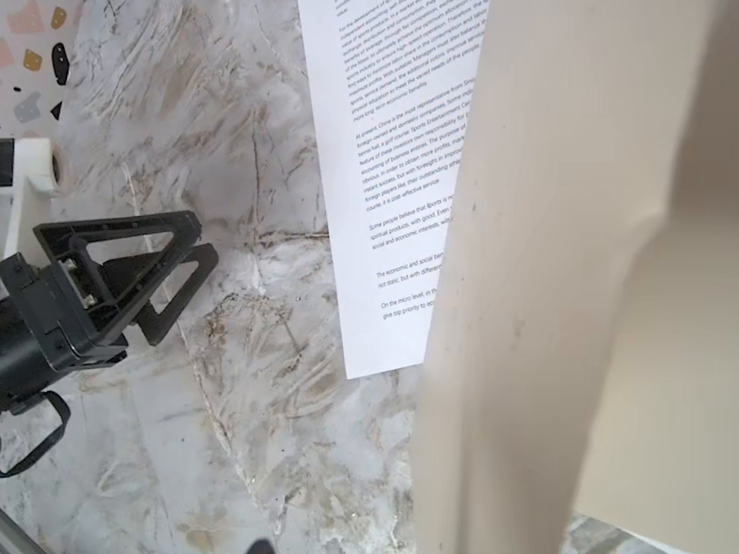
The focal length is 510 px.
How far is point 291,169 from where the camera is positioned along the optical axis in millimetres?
387

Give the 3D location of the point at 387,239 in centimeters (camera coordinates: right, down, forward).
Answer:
(1.2, -2.3, 33.1)

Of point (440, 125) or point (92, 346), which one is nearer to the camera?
point (92, 346)

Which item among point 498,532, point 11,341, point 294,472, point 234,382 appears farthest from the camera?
point 234,382

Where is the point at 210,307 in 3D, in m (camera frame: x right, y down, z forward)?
(-0.128, 0.023, 0.418)

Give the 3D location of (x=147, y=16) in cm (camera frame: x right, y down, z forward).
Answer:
(-22.6, -24.9, 52.5)

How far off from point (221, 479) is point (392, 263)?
0.20m

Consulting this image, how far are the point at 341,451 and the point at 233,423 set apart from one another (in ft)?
0.33

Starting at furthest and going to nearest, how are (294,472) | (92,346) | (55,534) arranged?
(55,534)
(294,472)
(92,346)

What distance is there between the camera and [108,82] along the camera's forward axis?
54.9 centimetres

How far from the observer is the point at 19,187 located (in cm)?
31.0

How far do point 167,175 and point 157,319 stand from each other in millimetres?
149

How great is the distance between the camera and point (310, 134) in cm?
38.2

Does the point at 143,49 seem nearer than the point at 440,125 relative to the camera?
No

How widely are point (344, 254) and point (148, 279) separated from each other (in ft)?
0.40

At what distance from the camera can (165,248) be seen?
0.30m

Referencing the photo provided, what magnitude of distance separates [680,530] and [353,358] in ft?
0.63

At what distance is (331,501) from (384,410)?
6.8cm

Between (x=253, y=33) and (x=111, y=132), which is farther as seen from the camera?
(x=111, y=132)

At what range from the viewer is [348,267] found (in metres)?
0.35

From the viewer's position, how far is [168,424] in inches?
16.88

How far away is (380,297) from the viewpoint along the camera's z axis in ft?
1.08

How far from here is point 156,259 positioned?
295 mm
